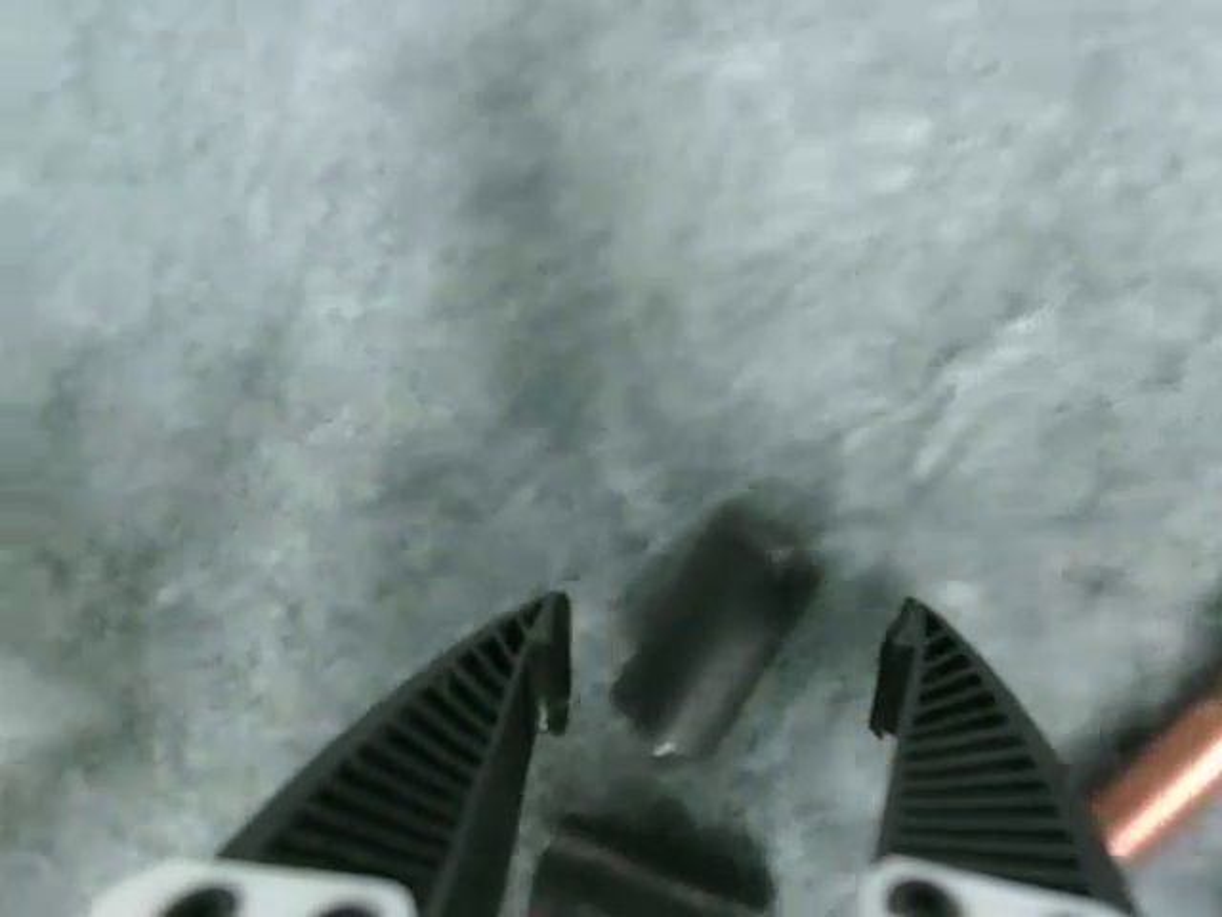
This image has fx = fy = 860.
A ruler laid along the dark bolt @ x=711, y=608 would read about 3.5 cm.
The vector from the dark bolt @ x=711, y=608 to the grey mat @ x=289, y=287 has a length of 11.3 cm.
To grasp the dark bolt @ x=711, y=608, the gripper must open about 1.9 cm.
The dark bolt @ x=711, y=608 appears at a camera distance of 12.1 cm.
